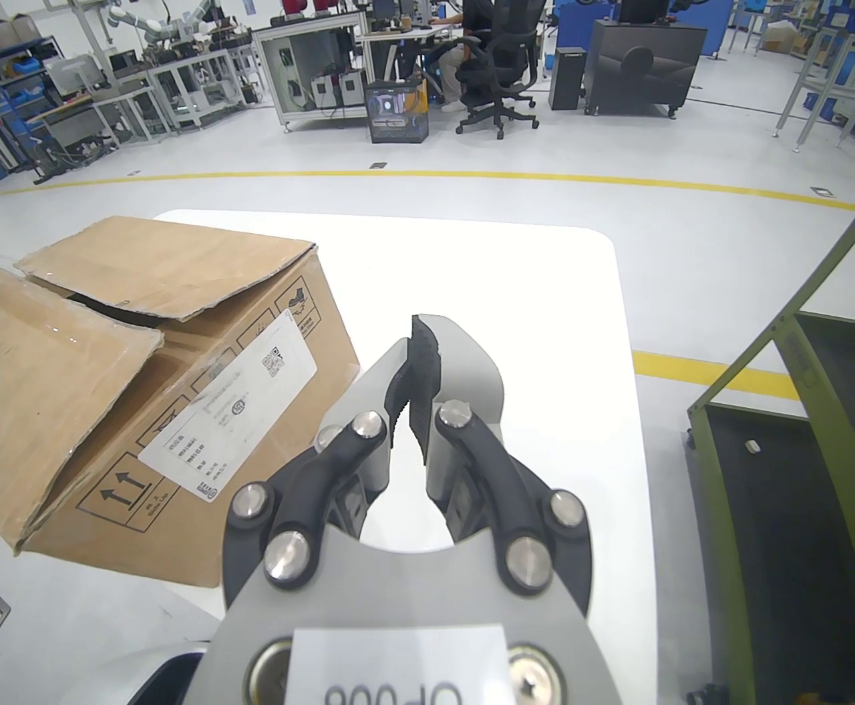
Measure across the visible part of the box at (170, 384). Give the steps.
Physical span ≈ 27.2 cm
Opposite edges: (145, 575), (191, 226)
Span in pixels = √((191 - 145)² + (575 - 226)²) = 352 px
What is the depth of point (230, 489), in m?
0.233
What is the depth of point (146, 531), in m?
0.180
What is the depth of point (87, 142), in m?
3.711
